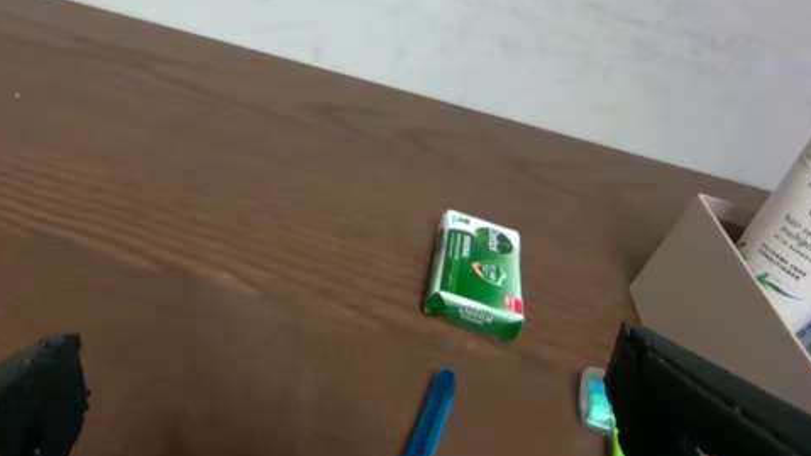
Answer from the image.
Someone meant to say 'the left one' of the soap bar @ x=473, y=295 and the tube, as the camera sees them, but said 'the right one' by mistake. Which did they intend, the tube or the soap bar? the soap bar
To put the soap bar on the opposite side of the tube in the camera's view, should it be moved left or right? right
